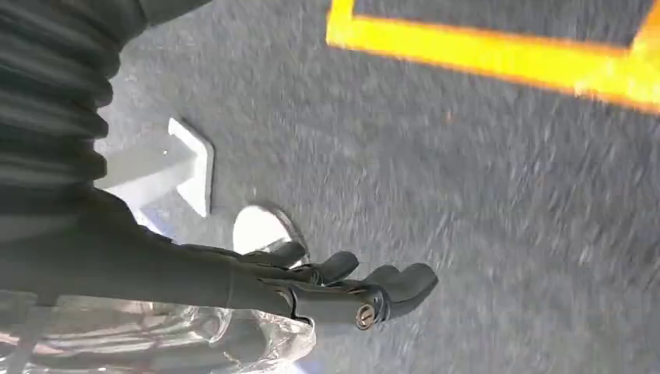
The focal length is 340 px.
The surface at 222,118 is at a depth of 37.7 inches.
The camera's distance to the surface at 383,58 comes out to 24.6 inches.
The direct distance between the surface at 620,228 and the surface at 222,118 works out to 35.7 inches.
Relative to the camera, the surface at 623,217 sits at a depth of 18.9 inches.
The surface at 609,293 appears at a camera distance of 20.4 inches.
